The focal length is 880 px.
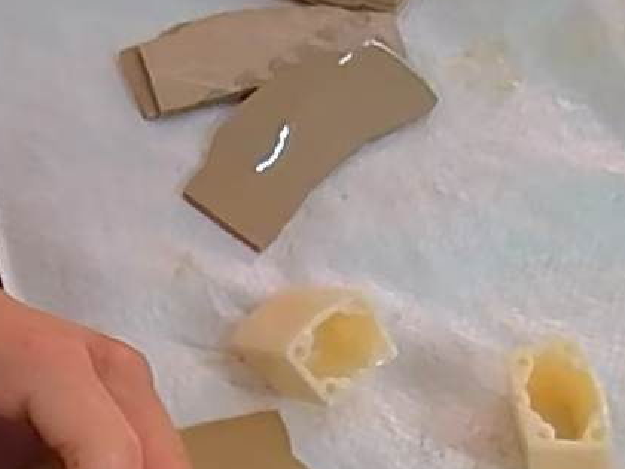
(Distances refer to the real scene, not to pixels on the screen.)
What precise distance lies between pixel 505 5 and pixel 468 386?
0.191 m

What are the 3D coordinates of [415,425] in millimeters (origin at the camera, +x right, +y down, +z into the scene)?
(33, 63, 303)

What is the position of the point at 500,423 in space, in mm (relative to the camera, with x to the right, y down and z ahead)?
(62, 63, 307)

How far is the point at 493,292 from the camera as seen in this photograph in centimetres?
33.6

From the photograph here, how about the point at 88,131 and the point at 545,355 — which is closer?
the point at 545,355

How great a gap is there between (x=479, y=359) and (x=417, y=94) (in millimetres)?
118

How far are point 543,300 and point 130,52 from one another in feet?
0.641

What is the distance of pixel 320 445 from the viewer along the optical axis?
292 millimetres

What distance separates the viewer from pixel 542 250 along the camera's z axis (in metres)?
0.346

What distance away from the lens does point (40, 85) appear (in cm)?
36.6

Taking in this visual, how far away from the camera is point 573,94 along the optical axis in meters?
0.391

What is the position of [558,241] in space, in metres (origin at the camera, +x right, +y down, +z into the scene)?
(0.092, 0.002, 0.348)

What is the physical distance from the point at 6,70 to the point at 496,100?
0.211m

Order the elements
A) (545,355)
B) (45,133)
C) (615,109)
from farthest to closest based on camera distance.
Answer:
(615,109) → (45,133) → (545,355)

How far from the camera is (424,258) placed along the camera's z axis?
0.338 meters

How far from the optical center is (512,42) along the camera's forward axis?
0.408 m

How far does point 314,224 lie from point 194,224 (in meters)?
0.047

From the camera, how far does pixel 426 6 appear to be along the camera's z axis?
423mm

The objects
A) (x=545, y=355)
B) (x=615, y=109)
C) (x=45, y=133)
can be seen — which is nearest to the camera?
(x=545, y=355)

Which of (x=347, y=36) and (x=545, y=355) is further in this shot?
(x=347, y=36)

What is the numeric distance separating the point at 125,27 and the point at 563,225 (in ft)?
0.660

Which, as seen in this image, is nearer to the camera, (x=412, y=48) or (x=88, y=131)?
(x=88, y=131)

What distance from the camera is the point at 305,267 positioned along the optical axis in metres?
0.330
